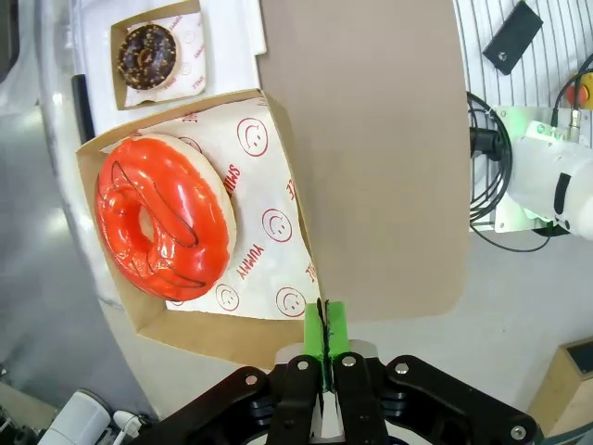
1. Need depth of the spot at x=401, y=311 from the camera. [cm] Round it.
about 51 centimetres
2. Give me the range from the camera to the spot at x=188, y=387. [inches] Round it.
about 76 inches
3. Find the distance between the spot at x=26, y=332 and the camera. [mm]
about 2091 millimetres
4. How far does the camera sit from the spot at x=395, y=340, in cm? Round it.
about 150 centimetres
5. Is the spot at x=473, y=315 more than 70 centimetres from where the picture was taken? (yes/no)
yes
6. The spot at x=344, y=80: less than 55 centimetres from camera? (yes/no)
yes
